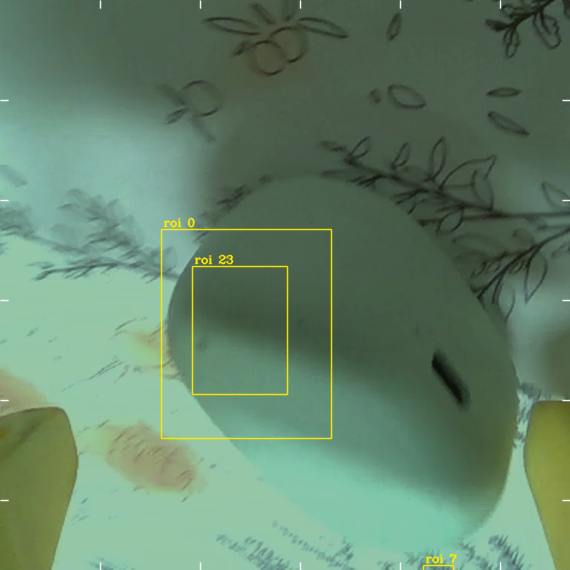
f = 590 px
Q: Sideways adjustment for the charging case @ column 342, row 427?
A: right: 0.005 m
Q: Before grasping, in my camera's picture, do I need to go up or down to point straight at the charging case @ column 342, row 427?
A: up
